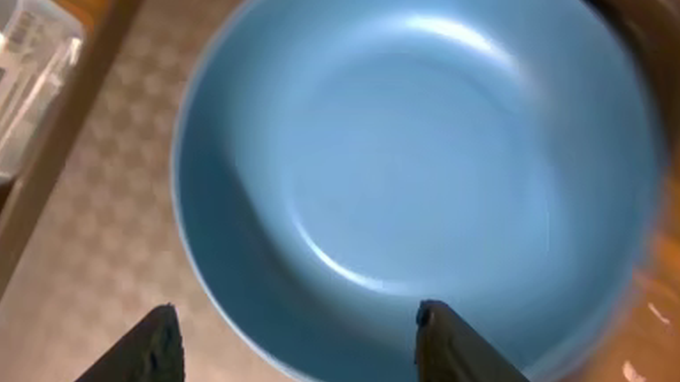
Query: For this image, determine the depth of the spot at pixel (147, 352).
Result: 84 mm
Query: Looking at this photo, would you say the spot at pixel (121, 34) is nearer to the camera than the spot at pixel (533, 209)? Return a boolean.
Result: false
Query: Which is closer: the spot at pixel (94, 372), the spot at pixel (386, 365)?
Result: the spot at pixel (94, 372)
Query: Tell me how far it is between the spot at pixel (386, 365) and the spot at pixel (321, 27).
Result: 163 mm
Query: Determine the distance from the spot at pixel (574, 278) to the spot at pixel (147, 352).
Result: 208 mm
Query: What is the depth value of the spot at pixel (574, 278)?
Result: 251 mm
